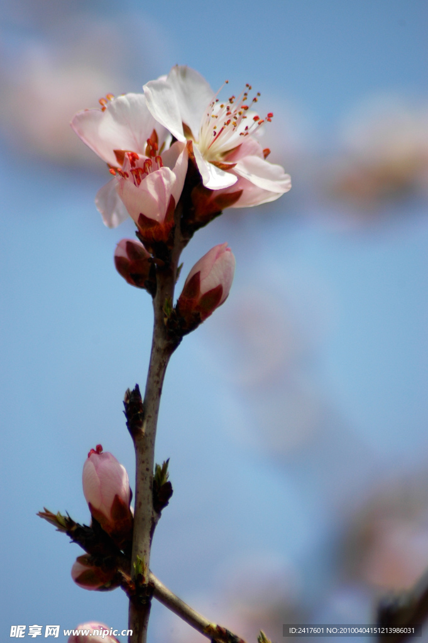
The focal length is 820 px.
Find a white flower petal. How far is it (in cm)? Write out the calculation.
Position in the image: (190, 95)
Endpoints: (182, 64), (197, 137)
Span in the image = sqrt((197 - 182)^2 + (137 - 64)^2) = 75 px
Real span ≈ 1.2 cm
Distance = focal length * real span / span in the image = 820 * 1.2 / 75 = 13.1 cm
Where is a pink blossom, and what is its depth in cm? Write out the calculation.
Position in the image: (218, 135)
Endpoints: (163, 77), (277, 198)
Span in the image = sqrt((277 - 163)^2 + (198 - 77)^2) = 166 px
Real span ≈ 2.7 cm
Distance = focal length * real span / span in the image = 820 * 2.7 / 166 = 13.3 cm
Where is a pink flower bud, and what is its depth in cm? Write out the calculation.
Position in the image: (107, 493)
Endpoints: (97, 444), (122, 542)
Span in the image = sqrt((122 - 97)^2 + (542 - 444)^2) = 101 px
Real span ≈ 1.4 cm
Distance = focal length * real span / span in the image = 820 * 1.4 / 101 = 11.4 cm
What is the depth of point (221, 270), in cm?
12.3
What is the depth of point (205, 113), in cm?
13.8
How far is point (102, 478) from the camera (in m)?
0.116
